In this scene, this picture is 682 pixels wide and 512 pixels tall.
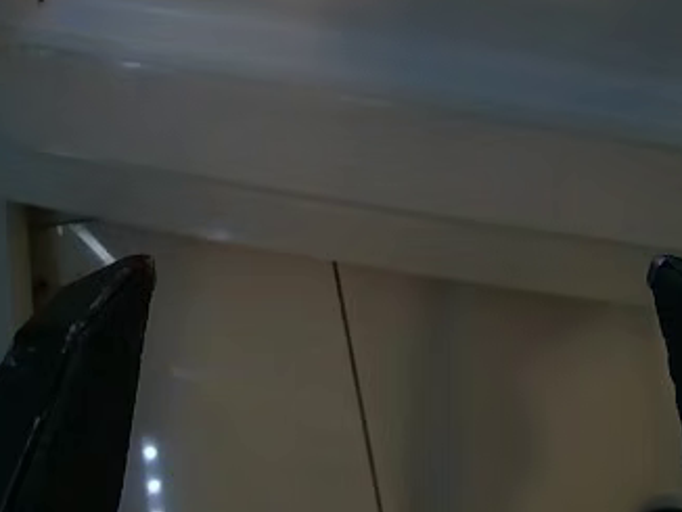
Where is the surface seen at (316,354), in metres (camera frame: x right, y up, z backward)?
(-0.020, -0.084, -0.732)

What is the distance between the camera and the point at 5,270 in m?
0.640

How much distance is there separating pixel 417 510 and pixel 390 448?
55mm

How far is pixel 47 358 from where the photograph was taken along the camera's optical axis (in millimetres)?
84

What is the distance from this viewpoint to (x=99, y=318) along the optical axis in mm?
92

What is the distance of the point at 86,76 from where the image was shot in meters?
0.416

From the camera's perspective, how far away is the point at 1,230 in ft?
2.108

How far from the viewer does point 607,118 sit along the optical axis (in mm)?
412

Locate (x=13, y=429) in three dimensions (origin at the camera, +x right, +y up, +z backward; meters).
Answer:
(-0.029, -0.015, -0.076)

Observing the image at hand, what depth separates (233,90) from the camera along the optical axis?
0.415 metres

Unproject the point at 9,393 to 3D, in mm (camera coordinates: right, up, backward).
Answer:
(-31, -13, -80)

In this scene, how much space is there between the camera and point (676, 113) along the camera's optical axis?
412mm

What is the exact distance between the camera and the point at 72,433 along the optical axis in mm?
81
